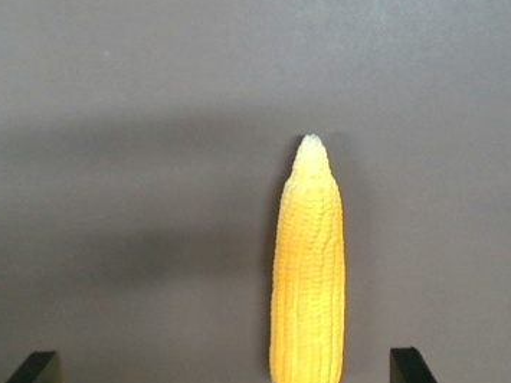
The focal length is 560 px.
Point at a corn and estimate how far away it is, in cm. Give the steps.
Location: (307, 303)
Opposite edges: (273, 281), (345, 284)
Size in the image = sqrt((345 - 273)^2 + (284 - 281)^2) = 72 px
Actual size: about 4.9 cm
Depth = focal length * actual size / size in the image = 560 * 4.9 / 72 = 38.1 cm
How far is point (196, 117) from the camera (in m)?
0.39
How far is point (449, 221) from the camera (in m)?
0.40
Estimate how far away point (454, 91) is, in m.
0.38
